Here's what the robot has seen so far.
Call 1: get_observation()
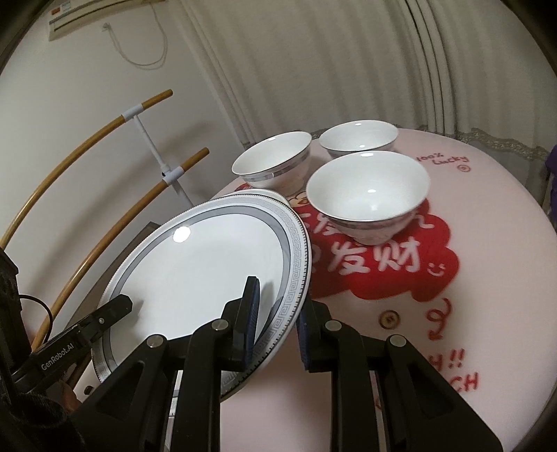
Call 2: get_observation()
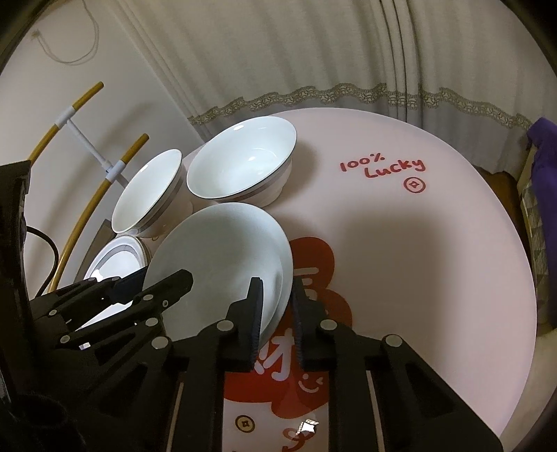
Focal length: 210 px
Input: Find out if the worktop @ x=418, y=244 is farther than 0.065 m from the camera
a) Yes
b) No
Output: a) Yes
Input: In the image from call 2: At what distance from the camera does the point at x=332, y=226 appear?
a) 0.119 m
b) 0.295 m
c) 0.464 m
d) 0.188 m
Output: d) 0.188 m
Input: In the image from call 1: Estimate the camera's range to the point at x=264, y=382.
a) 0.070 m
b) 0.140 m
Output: b) 0.140 m
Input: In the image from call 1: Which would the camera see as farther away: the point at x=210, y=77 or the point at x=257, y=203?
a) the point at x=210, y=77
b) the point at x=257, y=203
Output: a) the point at x=210, y=77
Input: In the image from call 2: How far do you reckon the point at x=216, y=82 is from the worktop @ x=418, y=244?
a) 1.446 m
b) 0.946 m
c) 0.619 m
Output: a) 1.446 m
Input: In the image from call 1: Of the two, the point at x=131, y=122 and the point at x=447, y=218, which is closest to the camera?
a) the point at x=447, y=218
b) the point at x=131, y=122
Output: a) the point at x=447, y=218
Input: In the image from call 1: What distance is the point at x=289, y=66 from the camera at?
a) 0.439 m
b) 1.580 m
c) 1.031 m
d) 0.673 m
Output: c) 1.031 m
